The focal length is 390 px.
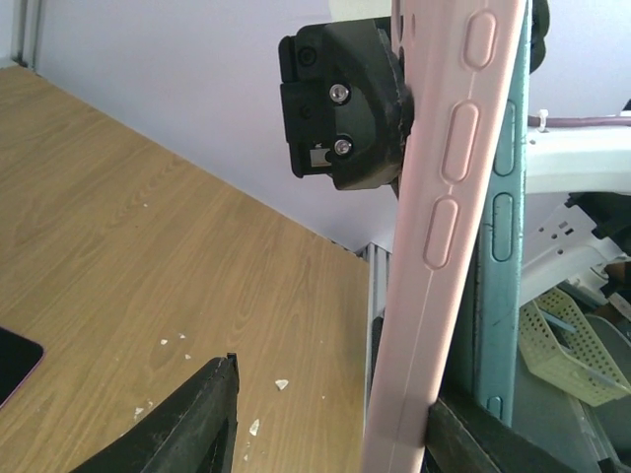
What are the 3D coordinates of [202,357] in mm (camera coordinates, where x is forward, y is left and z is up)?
(446, 129, -135)

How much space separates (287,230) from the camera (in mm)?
707

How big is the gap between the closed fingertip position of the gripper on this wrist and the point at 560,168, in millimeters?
302

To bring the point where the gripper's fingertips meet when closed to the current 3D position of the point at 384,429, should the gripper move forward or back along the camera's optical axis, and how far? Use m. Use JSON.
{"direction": "back", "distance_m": 0.022}

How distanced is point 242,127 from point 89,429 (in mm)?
530

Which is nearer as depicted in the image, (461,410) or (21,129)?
(461,410)

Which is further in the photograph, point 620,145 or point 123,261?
point 123,261

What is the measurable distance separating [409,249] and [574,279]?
146.8cm

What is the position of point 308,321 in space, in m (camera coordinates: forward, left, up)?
(0.574, 0.009, -0.120)

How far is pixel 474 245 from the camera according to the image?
0.225ft

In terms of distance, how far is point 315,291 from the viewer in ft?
2.062

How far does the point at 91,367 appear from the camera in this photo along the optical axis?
377 mm

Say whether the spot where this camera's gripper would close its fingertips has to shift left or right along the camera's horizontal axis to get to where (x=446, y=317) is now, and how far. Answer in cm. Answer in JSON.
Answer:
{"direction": "right", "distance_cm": 2.2}

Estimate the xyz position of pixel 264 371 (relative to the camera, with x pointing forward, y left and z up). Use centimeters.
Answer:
(47.6, 6.1, -16.1)

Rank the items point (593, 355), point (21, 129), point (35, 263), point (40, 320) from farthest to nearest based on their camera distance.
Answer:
point (593, 355)
point (21, 129)
point (35, 263)
point (40, 320)

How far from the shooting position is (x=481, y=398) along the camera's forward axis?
0.073 metres

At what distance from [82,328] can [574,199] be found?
538 millimetres

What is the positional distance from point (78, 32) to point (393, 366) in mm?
807

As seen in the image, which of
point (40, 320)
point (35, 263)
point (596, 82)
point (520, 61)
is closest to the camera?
point (520, 61)

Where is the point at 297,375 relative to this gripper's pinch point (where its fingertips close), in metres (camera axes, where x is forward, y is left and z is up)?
(0.402, 0.022, -0.140)

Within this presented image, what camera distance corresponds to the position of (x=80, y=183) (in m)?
0.528

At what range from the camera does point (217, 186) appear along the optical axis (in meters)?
0.688

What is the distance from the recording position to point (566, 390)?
79.6cm

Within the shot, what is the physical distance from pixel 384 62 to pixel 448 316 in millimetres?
83

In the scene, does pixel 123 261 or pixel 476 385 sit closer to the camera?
pixel 476 385

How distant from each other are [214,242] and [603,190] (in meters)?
0.477

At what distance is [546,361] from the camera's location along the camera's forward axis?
75.3cm
